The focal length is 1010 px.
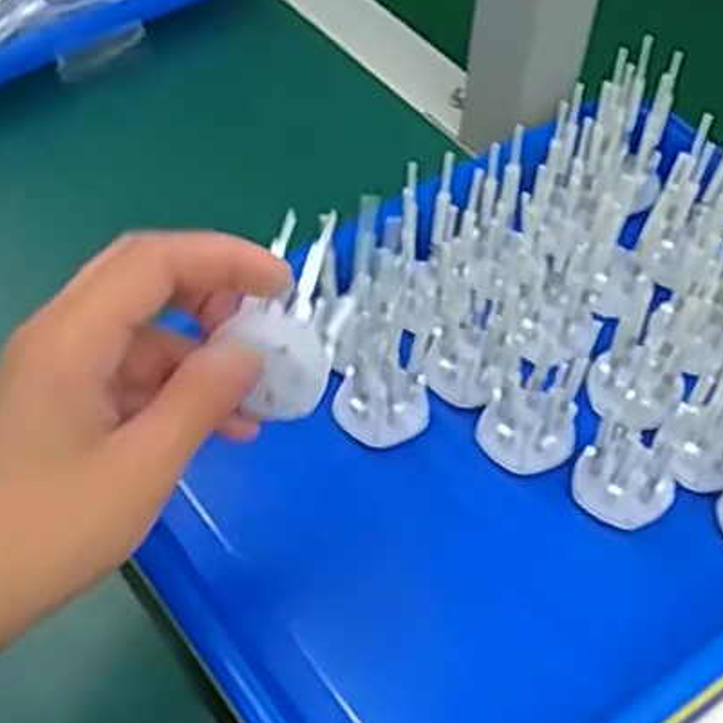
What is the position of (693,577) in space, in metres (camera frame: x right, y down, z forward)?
(0.131, 0.086, 0.392)

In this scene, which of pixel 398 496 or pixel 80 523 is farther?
pixel 398 496

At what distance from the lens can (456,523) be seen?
1.354 ft

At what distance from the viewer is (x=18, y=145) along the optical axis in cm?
57.6

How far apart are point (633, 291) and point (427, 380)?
0.103m

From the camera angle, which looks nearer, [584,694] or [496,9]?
[584,694]

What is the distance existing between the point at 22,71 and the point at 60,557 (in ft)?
1.271

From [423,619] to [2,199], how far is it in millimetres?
346

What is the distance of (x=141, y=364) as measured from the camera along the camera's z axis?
0.329m

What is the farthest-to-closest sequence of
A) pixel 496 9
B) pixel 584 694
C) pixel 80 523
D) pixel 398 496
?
pixel 496 9 → pixel 398 496 → pixel 584 694 → pixel 80 523

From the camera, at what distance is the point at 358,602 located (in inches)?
15.49

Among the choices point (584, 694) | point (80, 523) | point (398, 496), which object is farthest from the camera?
point (398, 496)

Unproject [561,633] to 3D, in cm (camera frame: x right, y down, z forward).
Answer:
(8.0, 10.9, 39.2)

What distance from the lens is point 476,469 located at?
0.421 m

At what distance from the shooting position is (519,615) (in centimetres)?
39.7

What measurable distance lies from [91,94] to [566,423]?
351 millimetres

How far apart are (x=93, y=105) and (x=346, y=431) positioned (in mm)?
292

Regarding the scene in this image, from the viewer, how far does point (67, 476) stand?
271 millimetres

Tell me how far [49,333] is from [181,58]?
37.7 centimetres

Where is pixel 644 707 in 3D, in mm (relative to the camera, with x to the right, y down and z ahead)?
(96, 117, 327)

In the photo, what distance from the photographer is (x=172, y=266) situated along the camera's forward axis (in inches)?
11.81

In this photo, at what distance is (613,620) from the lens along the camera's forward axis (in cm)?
39.1
